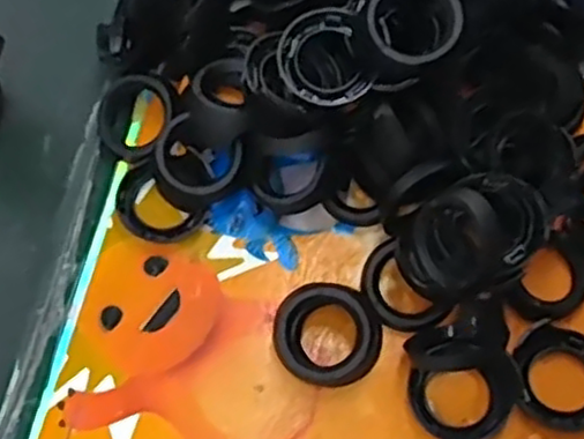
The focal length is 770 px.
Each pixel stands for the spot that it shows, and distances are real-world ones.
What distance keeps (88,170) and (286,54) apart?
0.532ft

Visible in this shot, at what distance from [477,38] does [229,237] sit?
205mm

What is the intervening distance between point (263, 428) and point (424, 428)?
3.87 inches

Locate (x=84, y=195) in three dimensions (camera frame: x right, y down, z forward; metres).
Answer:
(-0.142, -0.015, 0.533)

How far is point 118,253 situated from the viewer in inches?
19.85

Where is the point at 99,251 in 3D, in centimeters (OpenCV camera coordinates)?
(-12.6, 2.2, 50.5)

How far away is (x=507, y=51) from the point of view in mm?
511

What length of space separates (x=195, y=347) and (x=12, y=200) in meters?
0.197

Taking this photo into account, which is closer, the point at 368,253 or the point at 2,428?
the point at 2,428

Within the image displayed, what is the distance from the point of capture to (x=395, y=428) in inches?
18.00

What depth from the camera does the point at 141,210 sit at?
516 millimetres

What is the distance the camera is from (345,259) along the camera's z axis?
20.04 inches

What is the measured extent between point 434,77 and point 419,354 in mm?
177

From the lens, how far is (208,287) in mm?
497

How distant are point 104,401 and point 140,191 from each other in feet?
0.473

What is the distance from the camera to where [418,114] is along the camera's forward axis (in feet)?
1.674

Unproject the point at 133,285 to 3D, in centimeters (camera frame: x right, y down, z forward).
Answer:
(-10.3, 4.4, 49.6)

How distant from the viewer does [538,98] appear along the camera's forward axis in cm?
51.0

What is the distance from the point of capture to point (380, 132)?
1.572 feet
